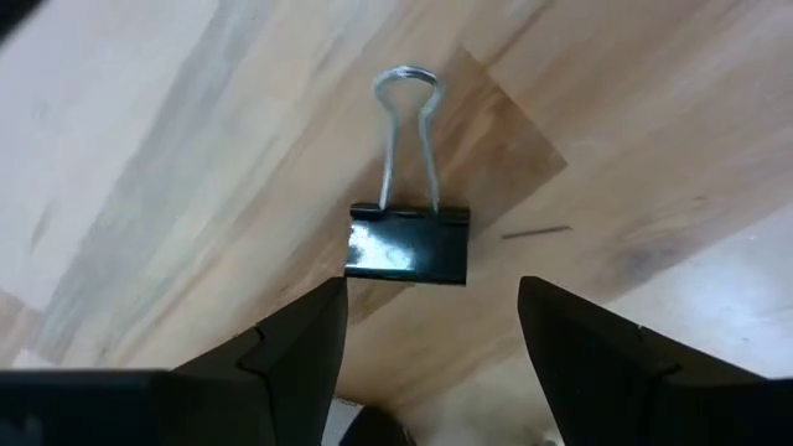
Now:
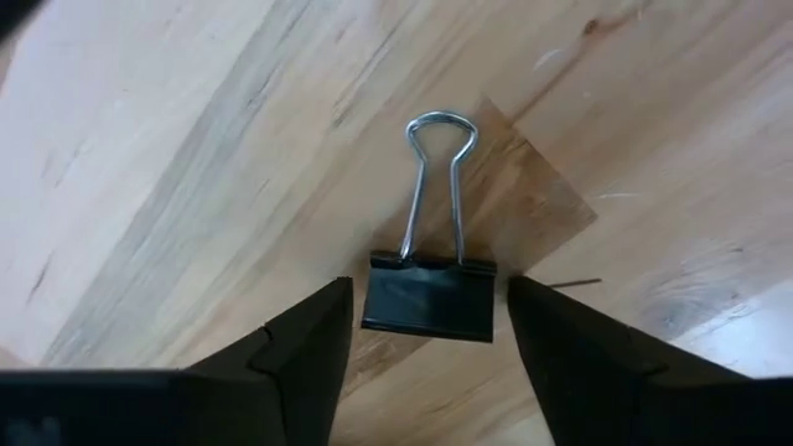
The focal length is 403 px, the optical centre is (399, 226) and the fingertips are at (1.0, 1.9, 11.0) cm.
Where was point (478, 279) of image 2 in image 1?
[453, 227]
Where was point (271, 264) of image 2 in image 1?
[260, 211]
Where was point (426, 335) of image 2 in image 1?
[406, 280]
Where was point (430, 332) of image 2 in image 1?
[409, 278]
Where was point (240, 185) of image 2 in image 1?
[227, 133]
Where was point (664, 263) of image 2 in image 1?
[632, 211]
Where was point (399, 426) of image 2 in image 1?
[382, 371]
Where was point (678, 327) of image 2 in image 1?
[645, 275]
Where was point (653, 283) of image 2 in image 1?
[621, 230]
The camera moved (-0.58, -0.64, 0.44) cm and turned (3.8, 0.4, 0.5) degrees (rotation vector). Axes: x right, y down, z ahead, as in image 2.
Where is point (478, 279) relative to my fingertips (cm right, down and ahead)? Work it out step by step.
In image 1: (453, 227)
Lens distortion: small
Without the rotation = (453, 227) rotated by (-3.8, -0.4, -0.5) degrees = (450, 253)
Parallax in x = 450 − 478 = -28 px
Pixels from centre = 450 − 399 = 51 px
Depth = (focal length × move right − pixels from centre × move ahead) ÷ parallax = (403 × (-0.58) − 51 × 0.44) ÷ (-28) = (-233.74 − 22.44) ÷ (-28) = -256.18 ÷ (-28) = 9.1 cm
Right of the camera = (x − centre x) × depth ÷ focal length = (478 − 399) × 9.1 ÷ 403 = 1.8 cm
Down from the camera = (y − centre y) × depth ÷ focal length = (279 − 226) × 9.1 ÷ 403 = 1.2 cm
From the fingertips = (right, down, depth) − fingertips = (1.8, 1.2, 9.1) − (1.0, 1.9, 11.0) = (0.8, -0.7, -1.9) cm
Between the fingers? maybe
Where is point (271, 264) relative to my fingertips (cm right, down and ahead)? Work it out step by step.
In image 1: (260, 211)
Lens distortion: small
Without the rotation = (260, 211) rotated by (-3.8, -0.4, -0.5) degrees = (257, 239)
Parallax in y = 239 − 264 = -25 px
Pixels from centre = 239 − 226 = 13 px
Depth = (focal length × move down − pixels from centre × move ahead) ÷ parallax = (403 × (-0.64) − 13 × 0.44) ÷ (-25) = (-257.92 − 5.72) ÷ (-25) = -263.64 ÷ (-25) = 10.5 cm
Right of the camera = (x − centre x) × depth ÷ focal length = (271 − 399) × 10.5 ÷ 403 = -3.3 cm
Down from the camera = (y − centre y) × depth ÷ focal length = (264 − 226) × 10.5 ÷ 403 = 1.0 cm
From the fingertips = (right, down, depth) − fingertips = (-3.3, 1.0, 10.5) − (1.0, 1.9, 11.0) = (-4.3, -0.9, -0.5) cm
Between the fingers? maybe
